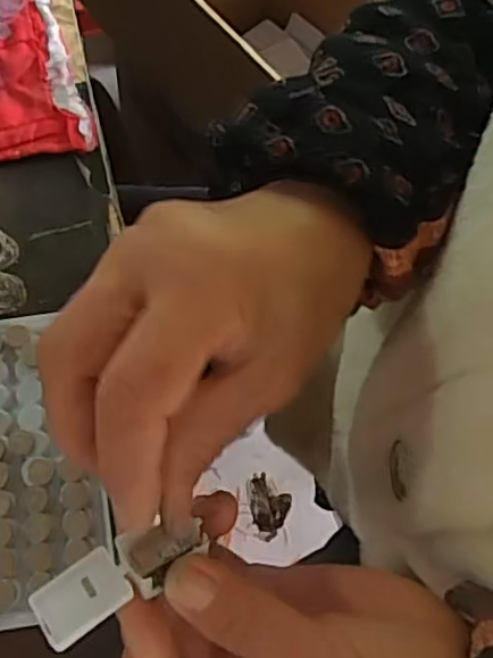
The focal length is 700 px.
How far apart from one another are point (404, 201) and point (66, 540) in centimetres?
18.7

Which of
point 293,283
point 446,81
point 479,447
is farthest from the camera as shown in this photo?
point 446,81

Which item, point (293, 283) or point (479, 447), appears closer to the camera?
point (293, 283)

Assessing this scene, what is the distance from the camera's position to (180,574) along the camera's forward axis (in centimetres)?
21.4

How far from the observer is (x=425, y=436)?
0.883 ft

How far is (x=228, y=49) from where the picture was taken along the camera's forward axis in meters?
0.664

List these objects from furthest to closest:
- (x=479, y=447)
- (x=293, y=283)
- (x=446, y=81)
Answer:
(x=446, y=81), (x=479, y=447), (x=293, y=283)

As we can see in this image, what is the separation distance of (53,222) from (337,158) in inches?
6.70

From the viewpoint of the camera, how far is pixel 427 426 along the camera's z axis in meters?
0.267

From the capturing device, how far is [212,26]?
0.657 meters

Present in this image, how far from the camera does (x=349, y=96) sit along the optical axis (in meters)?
0.251

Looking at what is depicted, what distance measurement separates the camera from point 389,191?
0.238 meters

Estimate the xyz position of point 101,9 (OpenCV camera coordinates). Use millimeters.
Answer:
(-162, -356, 750)

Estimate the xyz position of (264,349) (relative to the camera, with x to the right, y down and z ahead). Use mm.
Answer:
(5, 6, 212)

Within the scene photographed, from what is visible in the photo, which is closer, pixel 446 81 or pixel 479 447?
pixel 479 447

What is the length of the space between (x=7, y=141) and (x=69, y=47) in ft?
0.230

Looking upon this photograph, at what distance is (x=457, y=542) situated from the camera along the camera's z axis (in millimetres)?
262

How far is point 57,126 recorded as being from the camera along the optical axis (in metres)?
0.355

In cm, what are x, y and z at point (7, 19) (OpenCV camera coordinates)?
(-13.5, -17.4, 37.5)

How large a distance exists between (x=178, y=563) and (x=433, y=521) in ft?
0.343

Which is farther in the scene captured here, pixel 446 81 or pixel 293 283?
pixel 446 81

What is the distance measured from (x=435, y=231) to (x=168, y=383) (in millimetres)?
126
